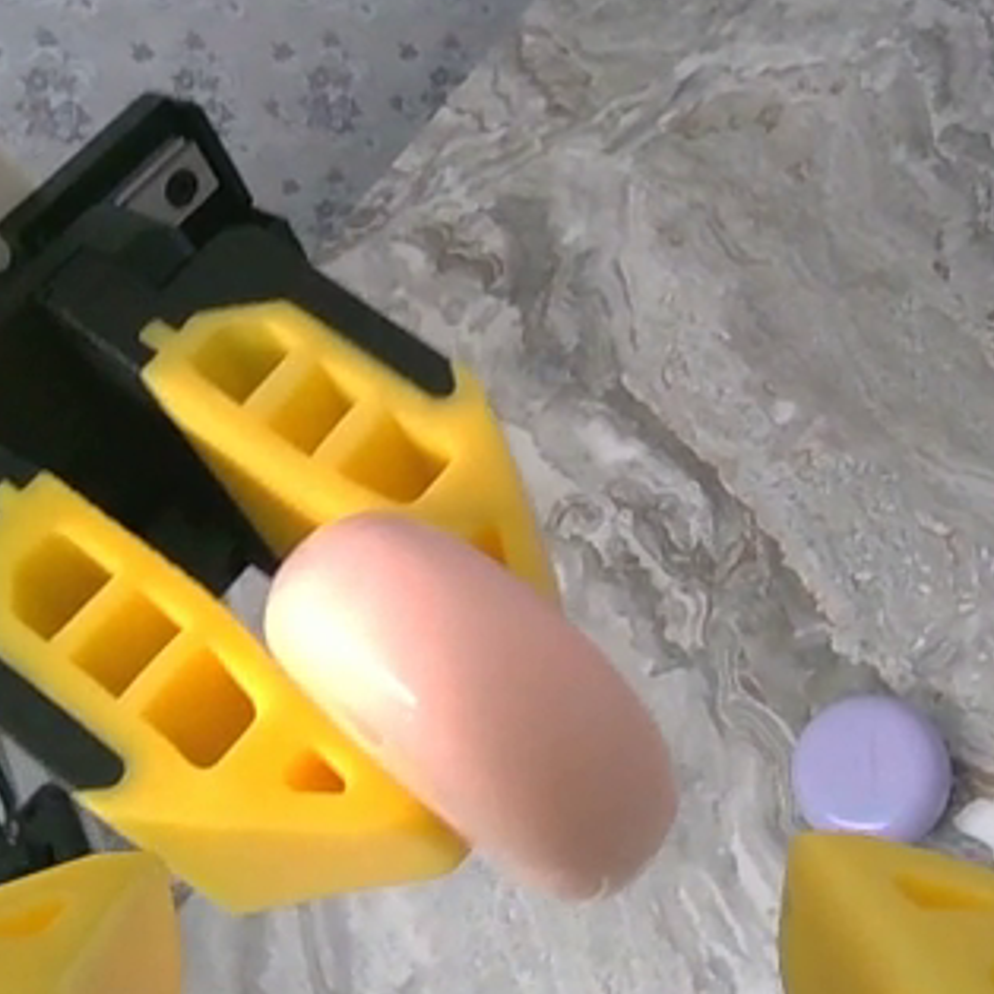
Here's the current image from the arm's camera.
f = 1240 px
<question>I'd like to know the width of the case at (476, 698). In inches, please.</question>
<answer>0.8 inches.</answer>
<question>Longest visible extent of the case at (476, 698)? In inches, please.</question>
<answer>1.7 inches.</answer>
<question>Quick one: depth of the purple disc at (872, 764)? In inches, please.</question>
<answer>15.0 inches.</answer>
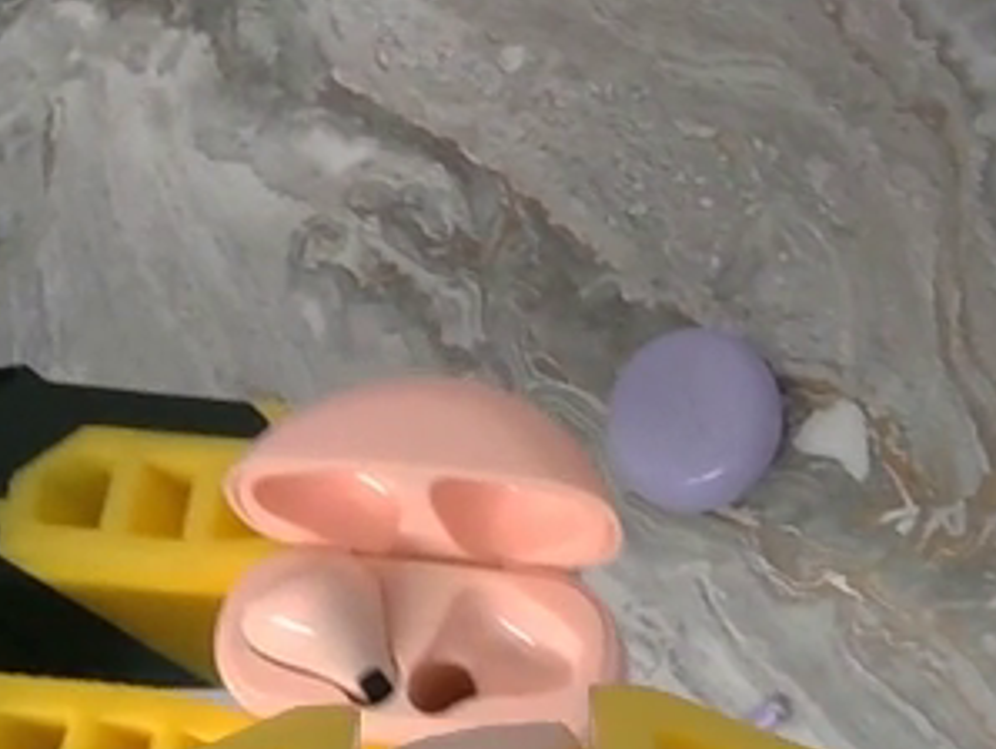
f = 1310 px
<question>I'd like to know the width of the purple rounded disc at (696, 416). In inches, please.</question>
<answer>1.8 inches.</answer>
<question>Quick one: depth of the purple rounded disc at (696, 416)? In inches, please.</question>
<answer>13.5 inches.</answer>
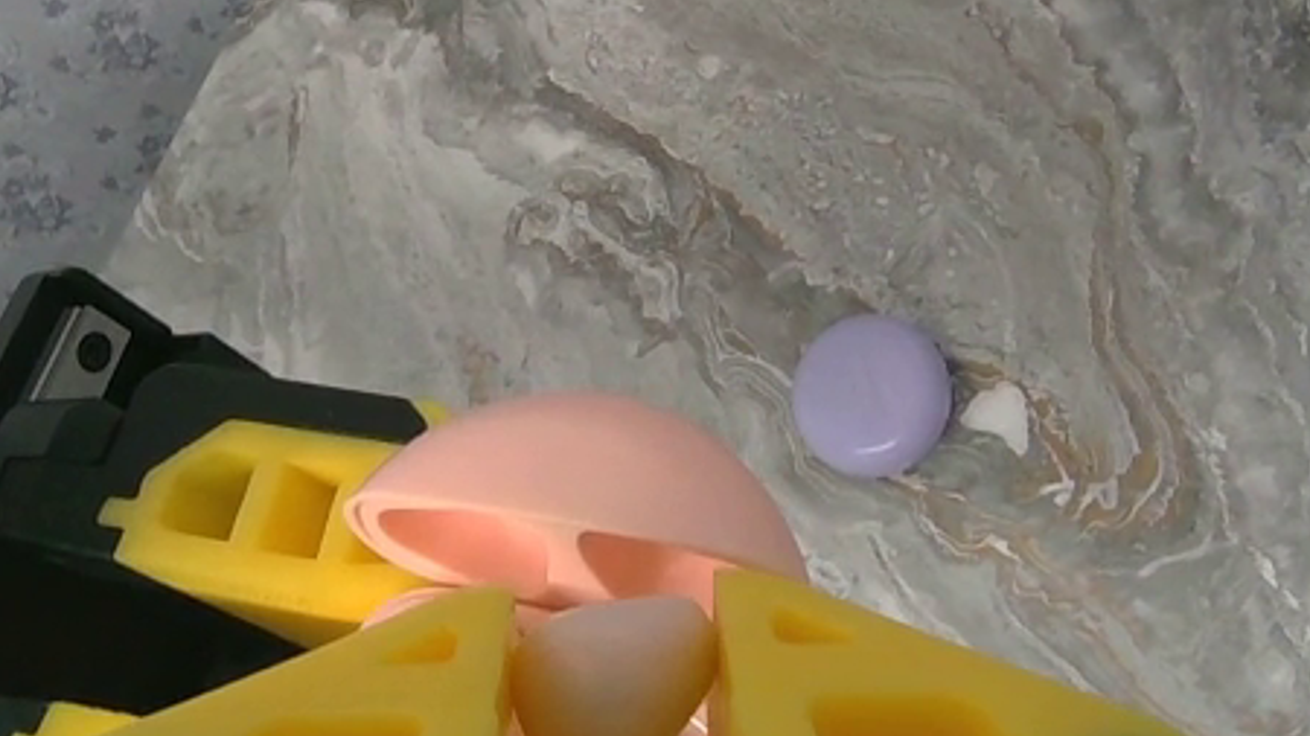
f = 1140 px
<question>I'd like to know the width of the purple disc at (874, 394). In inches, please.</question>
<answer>1.9 inches.</answer>
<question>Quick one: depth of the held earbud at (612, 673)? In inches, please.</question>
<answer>3.2 inches.</answer>
